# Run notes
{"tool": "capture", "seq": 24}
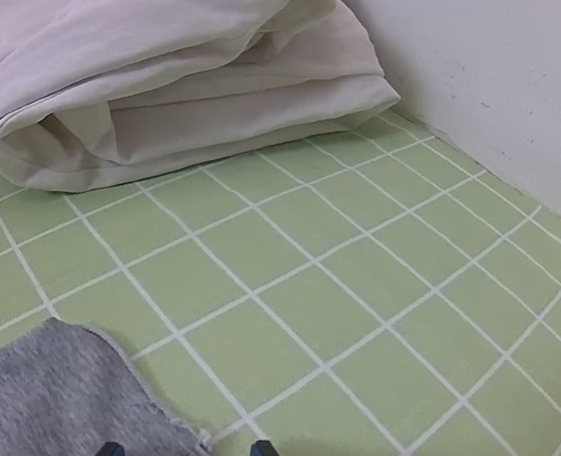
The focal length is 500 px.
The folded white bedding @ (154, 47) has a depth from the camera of 21.9 cm.
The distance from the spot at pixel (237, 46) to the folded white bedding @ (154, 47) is 4.2 cm.
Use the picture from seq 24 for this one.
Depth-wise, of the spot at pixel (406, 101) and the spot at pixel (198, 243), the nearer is the spot at pixel (198, 243).
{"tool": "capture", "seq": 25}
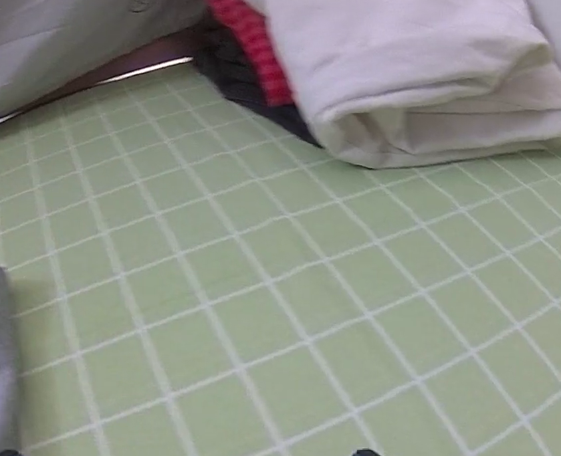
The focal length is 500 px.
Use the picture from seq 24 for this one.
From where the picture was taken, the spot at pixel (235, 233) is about 24.3 cm away.
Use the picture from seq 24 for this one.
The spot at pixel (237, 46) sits 23.9 cm from the camera.
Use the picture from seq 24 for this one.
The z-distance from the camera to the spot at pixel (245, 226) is 24.8 cm.
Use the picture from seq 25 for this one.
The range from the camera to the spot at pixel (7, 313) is 25.0 cm.
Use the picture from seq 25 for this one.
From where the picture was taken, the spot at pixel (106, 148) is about 41.0 cm away.
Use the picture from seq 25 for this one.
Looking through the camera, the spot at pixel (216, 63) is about 49.3 cm away.
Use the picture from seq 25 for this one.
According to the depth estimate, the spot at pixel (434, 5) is 36.0 cm from the camera.
